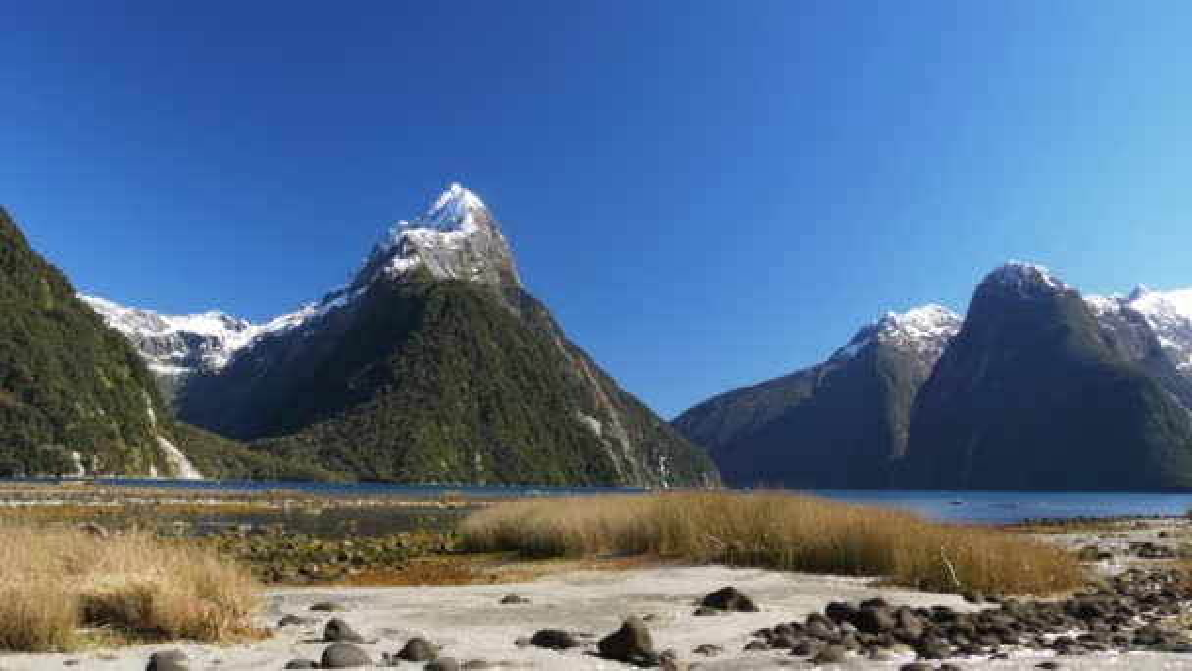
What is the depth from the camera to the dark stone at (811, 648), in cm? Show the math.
Edges: (794, 646), (826, 646)
Physical span across the line of sight ≈ 34.4 cm
Apparent span = 826 − 794 = 32 px
Focal length ≈ 920 px
Distance = focal length × physical span ÷ apparent span = 920 × 34.4 ÷ 32 = 989.0 cm
